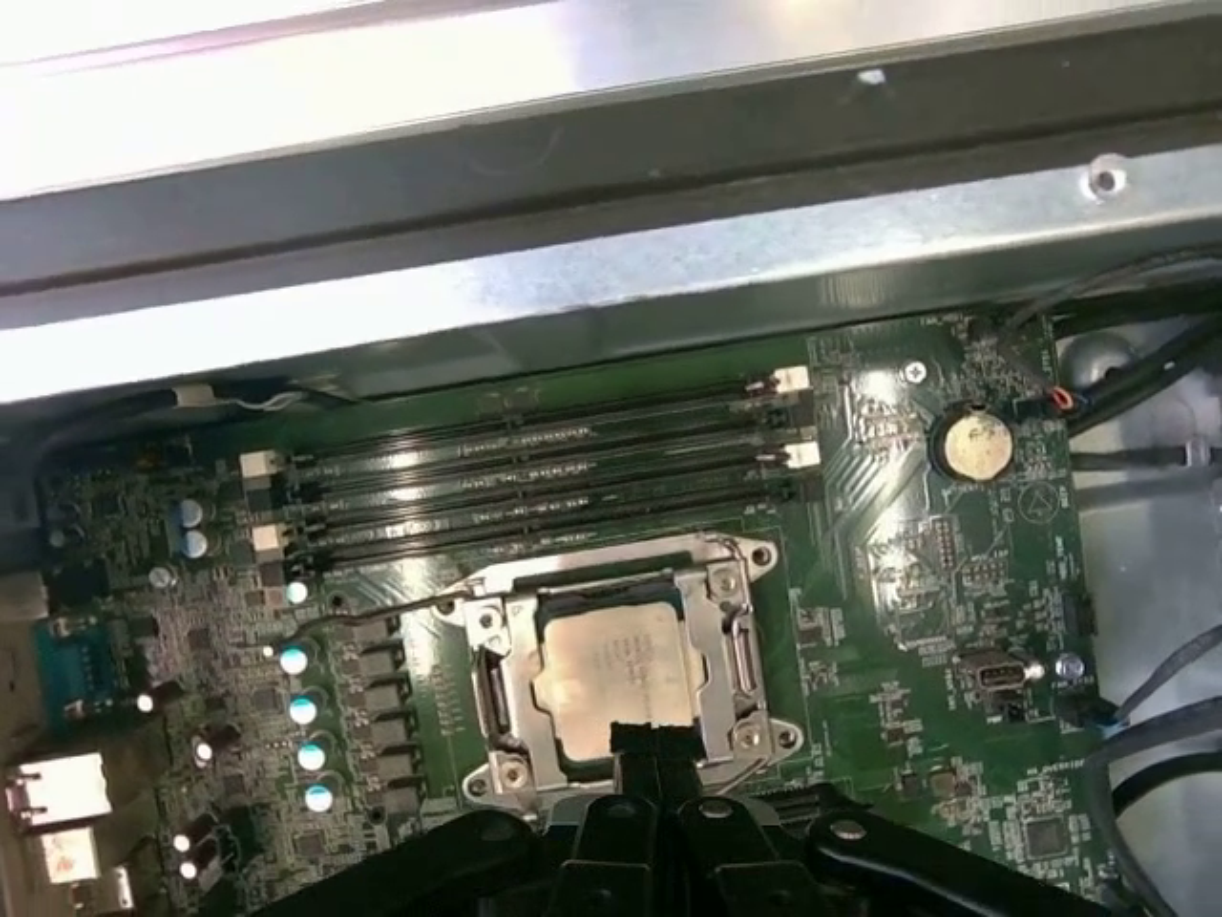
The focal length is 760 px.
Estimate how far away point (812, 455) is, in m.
0.209
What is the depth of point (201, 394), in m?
0.180
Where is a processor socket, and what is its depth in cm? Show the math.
Pixel: (634, 631)
Edges: (476, 694), (758, 655)
Size in pixels = √((758 − 476)² + (694 − 655)²) = 285 px
Physical size ≈ 8.4 cm
Distance from the camera = focal length × physical size ÷ size in pixels = 760 × 8.4 ÷ 285 = 22.4 cm
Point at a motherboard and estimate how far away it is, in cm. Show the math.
Pixel: (379, 619)
Edges: (40, 627), (1086, 603)
Size in pixels = √((1086 − 40)² + (627 − 603)²) = 1046 px
Physical size ≈ 31.0 cm
Distance from the camera = focal length × physical size ÷ size in pixels = 760 × 31.0 ÷ 1046 = 22.5 cm
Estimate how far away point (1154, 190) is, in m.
0.074
